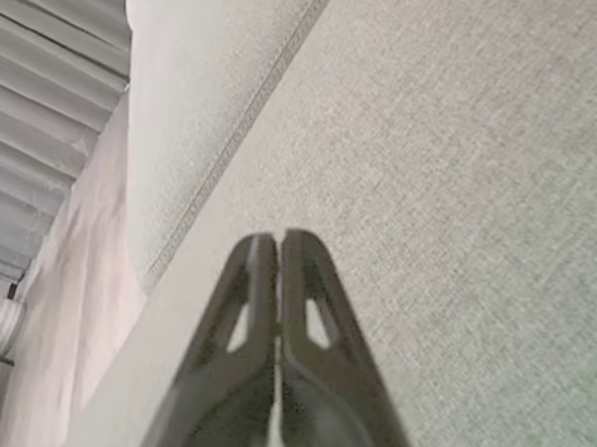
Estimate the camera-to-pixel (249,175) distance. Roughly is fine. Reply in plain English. About 39 cm.
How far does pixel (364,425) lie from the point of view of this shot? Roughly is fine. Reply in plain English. The depth is 7 cm.
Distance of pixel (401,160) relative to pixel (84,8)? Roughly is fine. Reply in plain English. I get 360 cm.
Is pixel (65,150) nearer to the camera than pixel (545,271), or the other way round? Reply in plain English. Pixel (545,271), I think.
